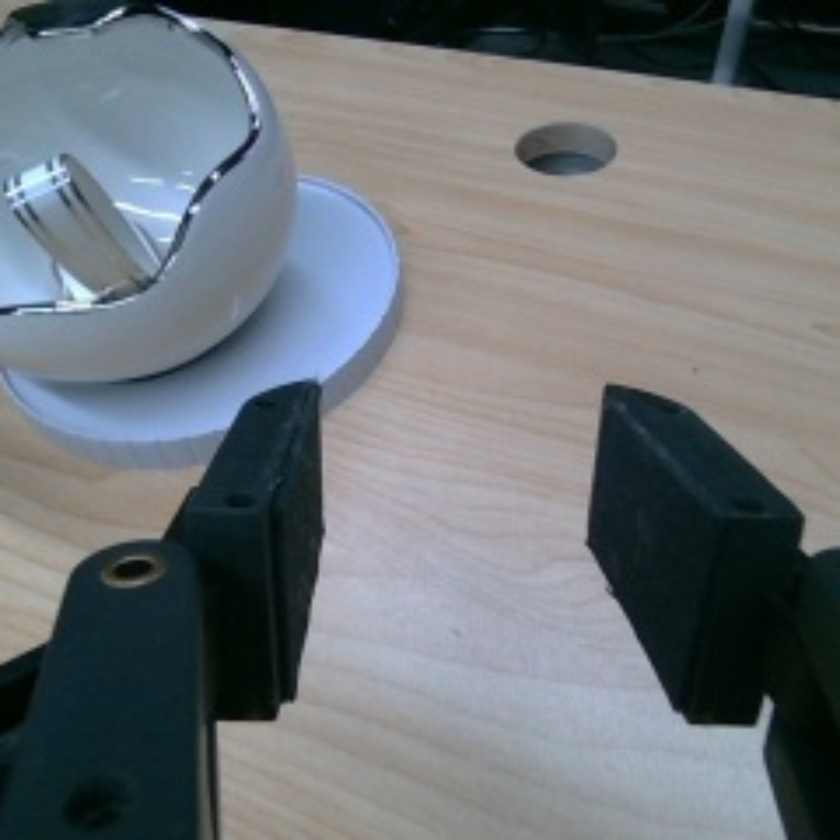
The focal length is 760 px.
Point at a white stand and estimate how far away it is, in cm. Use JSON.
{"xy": [334, 299], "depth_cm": 30.1}
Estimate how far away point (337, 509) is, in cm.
25.2
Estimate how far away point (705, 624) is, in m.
0.077
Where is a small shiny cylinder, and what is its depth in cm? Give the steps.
Location: (78, 225)
Edges: (29, 170), (136, 291)
Apparent span = sqrt((136 - 29)^2 + (291 - 170)^2) = 162 px
True span ≈ 4.4 cm
Depth = focal length * true span / apparent span = 760 * 4.4 / 162 = 20.6 cm
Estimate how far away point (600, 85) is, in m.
0.414
